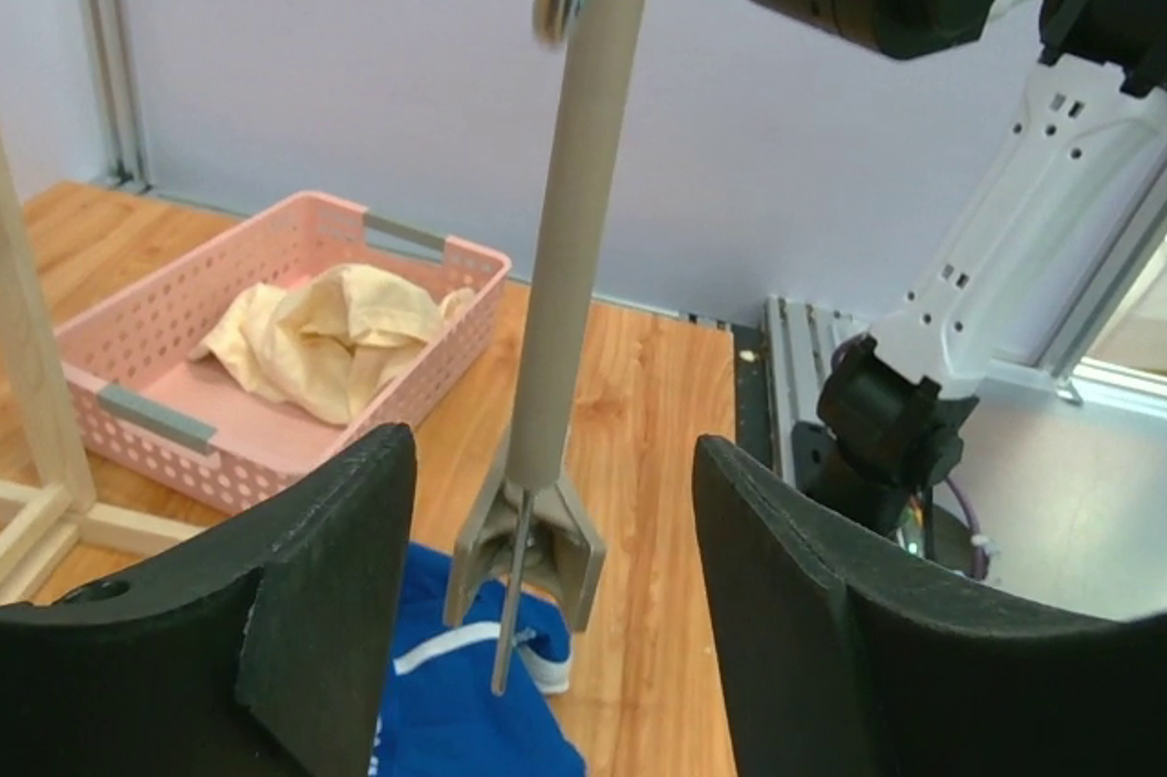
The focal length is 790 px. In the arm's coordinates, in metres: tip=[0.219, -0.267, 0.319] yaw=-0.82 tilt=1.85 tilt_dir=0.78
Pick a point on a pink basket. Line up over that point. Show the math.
Pink basket: pixel (220, 443)
Going straight down, the gripper lands at: (546, 444)
Gap right in the image: about -0.163 m
Gap up in the image: about 0.219 m
Image right, in the arm's axes = (cos(yaw), sin(yaw)) = (cos(-0.82), sin(-0.82)) = (0.682, -0.731)
Image up, in the arm's axes = (-sin(yaw), cos(yaw)) = (0.731, 0.682)
Move = gap right * image right + gap up * image up = -0.163 * (0.682, -0.731) + 0.219 * (0.731, 0.682) = (0.049, 0.269) m
Target = tip + move = (0.219, -0.267) + (0.049, 0.269) = (0.268, 0.002) m
Distance to move = sqrt(0.049^2 + 0.269^2) = 0.273 m
Already lined up (within 0.02 m)? 0.273 >= 0.02, so no
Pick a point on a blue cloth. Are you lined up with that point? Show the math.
Blue cloth: pixel (452, 732)
Going straight down, the gripper lands at: (546, 444)
Gap right in the image: about -0.016 m
Gap up in the image: about 0.091 m (as if seen from straight overhead; perspective puts the point's pixel below the landing spot)
Image right, in the arm's axes = (cos(yaw), sin(yaw)) = (cos(-0.82), sin(-0.82)) = (0.682, -0.731)
Image up, in the arm's axes = (-sin(yaw), cos(yaw)) = (0.731, 0.682)
Move = gap right * image right + gap up * image up = -0.016 * (0.682, -0.731) + 0.091 * (0.731, 0.682) = (0.056, 0.074) m
Target = tip + move = (0.219, -0.267) + (0.056, 0.074) = (0.275, -0.193) m
Distance to move = sqrt(0.056^2 + 0.074^2) = 0.093 m
Lined up (within 0.02 m)? 0.093 >= 0.02, so no
